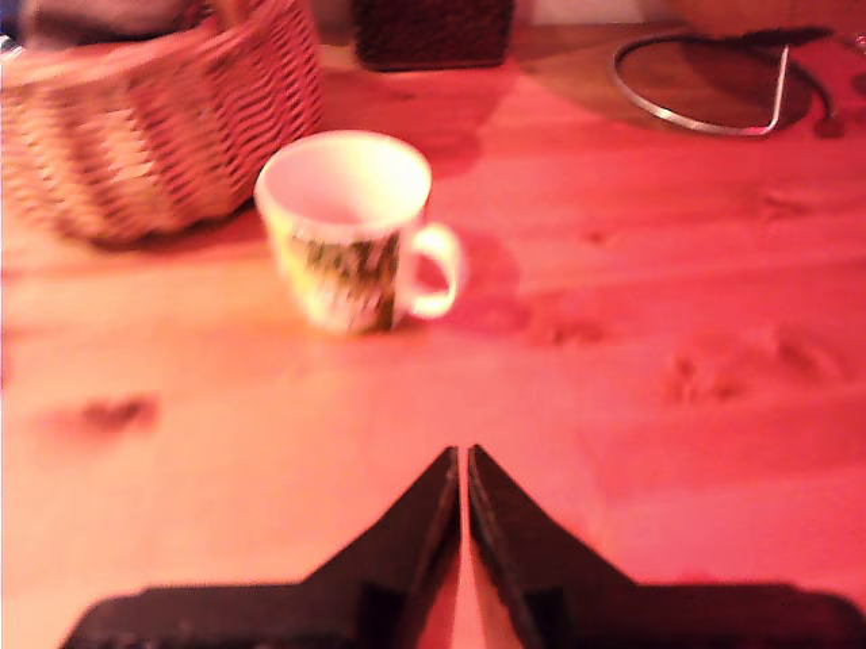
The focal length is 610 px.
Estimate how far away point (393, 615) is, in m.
0.068
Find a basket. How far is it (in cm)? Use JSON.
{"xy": [149, 122], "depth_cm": 30.6}
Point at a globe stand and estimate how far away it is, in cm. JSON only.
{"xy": [716, 84], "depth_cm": 55.2}
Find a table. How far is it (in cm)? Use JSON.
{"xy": [650, 406], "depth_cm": 31.5}
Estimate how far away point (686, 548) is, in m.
0.266
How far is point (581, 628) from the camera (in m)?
0.053
